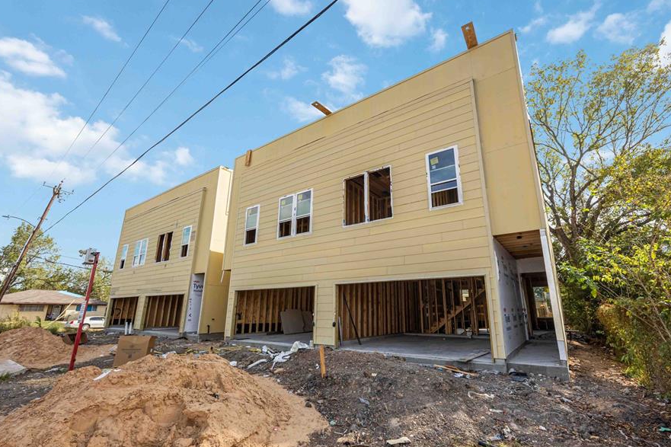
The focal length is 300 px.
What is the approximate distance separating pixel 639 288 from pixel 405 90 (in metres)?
7.37

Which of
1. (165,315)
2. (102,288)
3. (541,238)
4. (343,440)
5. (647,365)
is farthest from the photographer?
(102,288)

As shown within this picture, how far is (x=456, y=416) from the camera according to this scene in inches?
156

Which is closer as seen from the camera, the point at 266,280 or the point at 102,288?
the point at 266,280

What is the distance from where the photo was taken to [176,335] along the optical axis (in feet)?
48.4

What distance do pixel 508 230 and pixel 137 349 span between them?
9870 millimetres

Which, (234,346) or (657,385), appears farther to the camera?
(234,346)

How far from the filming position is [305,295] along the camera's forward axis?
1518cm

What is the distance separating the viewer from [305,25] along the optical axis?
563cm

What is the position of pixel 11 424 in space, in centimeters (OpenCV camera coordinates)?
(-418, 262, 417)

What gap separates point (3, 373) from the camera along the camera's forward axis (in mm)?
8978

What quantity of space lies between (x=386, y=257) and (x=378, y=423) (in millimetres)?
4542

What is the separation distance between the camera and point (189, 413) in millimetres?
3756

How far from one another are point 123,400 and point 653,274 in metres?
7.08

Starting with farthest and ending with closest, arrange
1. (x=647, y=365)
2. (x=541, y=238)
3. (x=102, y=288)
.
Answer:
(x=102, y=288) → (x=541, y=238) → (x=647, y=365)

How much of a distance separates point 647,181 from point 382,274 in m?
5.50

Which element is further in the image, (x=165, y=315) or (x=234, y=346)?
(x=165, y=315)

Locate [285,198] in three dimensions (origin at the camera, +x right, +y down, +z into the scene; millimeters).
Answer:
(-1792, -898, 11418)

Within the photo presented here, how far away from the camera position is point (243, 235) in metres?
12.5

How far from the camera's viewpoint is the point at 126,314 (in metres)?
21.6

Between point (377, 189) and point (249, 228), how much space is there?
5.31 m

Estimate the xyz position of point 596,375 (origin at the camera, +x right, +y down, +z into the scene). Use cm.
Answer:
(558, 325, 595)

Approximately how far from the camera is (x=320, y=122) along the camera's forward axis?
11099 millimetres
